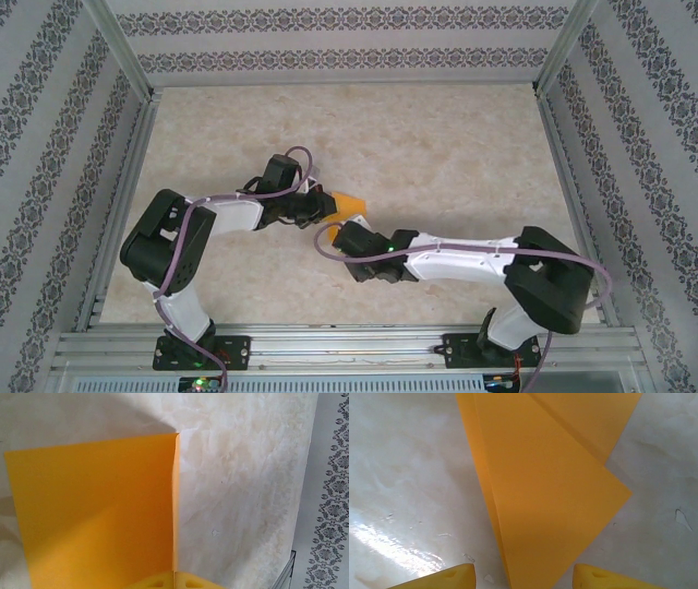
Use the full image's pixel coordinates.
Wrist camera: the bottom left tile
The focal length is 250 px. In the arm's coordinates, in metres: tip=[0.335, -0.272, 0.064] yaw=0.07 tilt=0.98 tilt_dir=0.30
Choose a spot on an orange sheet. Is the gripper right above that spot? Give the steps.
Orange sheet: at (94, 529)
Spot straight below the gripper: (93, 549)
Gap right in the image ≈ 0.002 m
Gap up in the image ≈ 0.010 m
Image right, in the arm's axes = (cos(yaw), sin(yaw)) = (cos(0.07), sin(0.07)) = (0.998, 0.070)
Image up, in the arm's axes = (-sin(yaw), cos(yaw)) = (-0.070, 0.998)
Move = gap right × image right + gap up × image up = 0.002 × (0.998, 0.070) + 0.010 × (-0.070, 0.998) = (0.001, 0.010) m
Target = tip + move = (0.335, -0.272) + (0.001, 0.010) = (0.336, -0.262) m
Distance to move = √(0.001² + 0.010²) = 0.010 m
Lined up (within 0.02 m)? 0.010 < 0.02, so yes
